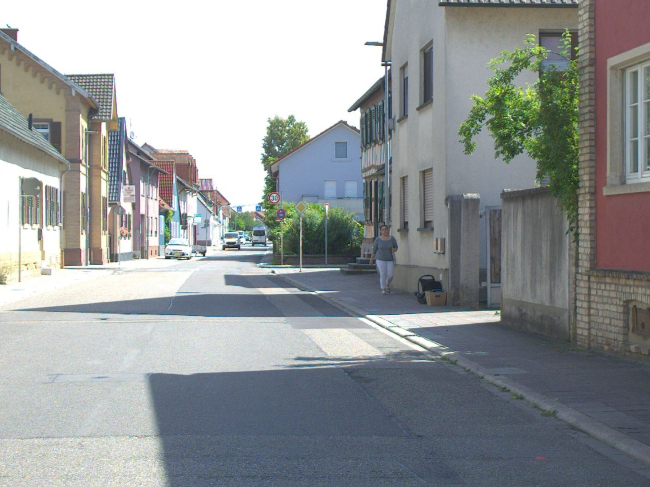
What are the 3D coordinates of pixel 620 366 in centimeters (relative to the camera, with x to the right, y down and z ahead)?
(315, 131, 1625)

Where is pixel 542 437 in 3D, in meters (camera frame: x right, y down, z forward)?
(1.62, 1.44, 11.39)

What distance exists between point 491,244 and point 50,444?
17644 millimetres

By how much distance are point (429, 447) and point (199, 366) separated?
654 cm

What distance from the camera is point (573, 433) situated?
1172 centimetres

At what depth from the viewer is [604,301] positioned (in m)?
18.1

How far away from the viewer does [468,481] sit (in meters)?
9.32

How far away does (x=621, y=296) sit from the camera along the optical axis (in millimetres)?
17400

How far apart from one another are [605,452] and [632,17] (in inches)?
308

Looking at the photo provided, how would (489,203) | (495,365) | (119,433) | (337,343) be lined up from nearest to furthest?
(119,433) → (495,365) → (337,343) → (489,203)

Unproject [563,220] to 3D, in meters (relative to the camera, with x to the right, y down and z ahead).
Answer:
(3.23, -0.30, 20.62)

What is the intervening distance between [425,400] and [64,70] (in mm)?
60817

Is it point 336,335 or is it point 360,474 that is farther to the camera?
point 336,335

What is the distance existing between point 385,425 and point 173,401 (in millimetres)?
2311

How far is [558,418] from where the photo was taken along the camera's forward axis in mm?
12529

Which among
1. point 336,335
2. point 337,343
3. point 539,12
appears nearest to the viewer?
point 337,343

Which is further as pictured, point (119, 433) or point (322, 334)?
point (322, 334)

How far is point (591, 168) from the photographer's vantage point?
18671 mm

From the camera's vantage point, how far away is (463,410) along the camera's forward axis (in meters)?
13.1

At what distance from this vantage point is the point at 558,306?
68.5 feet

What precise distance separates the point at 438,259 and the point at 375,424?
68.5ft

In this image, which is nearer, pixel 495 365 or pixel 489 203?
pixel 495 365

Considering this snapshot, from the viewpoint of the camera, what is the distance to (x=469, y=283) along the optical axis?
2903cm
